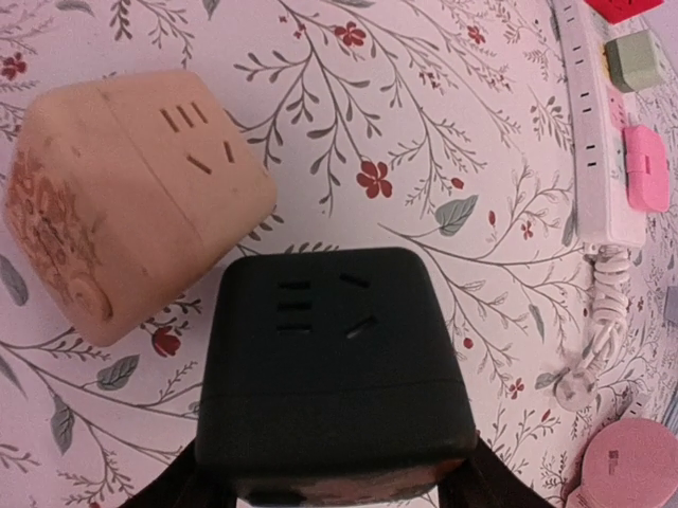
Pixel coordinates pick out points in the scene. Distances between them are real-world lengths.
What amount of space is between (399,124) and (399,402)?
5.48 inches

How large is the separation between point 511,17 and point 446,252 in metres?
0.184

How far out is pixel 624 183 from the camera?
204 mm

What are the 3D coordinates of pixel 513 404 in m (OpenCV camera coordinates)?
(0.118, 0.103, 0.205)

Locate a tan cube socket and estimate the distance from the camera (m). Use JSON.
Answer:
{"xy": [127, 191], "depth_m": 0.064}

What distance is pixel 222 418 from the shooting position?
6.1 cm

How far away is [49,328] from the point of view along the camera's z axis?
11.4cm

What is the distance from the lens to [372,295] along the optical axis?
3.34 inches

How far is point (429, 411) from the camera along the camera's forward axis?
6.4 cm

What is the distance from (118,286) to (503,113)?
217 millimetres

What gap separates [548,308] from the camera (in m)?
0.214

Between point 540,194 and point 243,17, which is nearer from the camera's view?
point 243,17

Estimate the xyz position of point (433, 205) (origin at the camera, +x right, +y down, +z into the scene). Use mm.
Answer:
(49, -22, 176)

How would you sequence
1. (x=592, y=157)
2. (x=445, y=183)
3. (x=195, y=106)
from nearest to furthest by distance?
(x=195, y=106) < (x=445, y=183) < (x=592, y=157)

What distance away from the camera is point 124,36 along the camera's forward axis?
121mm

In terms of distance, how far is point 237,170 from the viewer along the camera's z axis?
3.70 inches

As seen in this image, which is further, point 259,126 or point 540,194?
point 540,194

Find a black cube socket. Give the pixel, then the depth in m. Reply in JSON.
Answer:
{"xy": [328, 360], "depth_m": 0.072}

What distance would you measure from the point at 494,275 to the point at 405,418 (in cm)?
15.2
